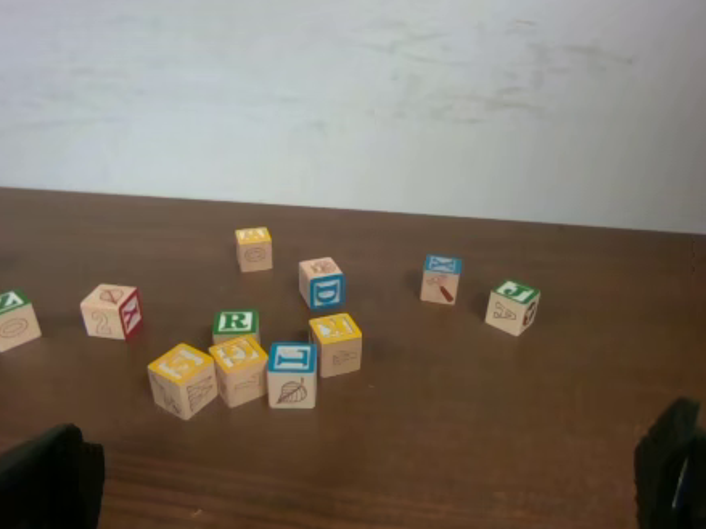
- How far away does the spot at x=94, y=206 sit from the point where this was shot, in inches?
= 24.5
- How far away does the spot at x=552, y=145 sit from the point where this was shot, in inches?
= 23.1
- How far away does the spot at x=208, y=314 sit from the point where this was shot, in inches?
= 17.1
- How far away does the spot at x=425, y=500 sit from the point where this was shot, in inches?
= 11.2
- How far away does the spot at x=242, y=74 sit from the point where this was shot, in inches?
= 22.6
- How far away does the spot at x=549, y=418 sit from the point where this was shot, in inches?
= 13.6
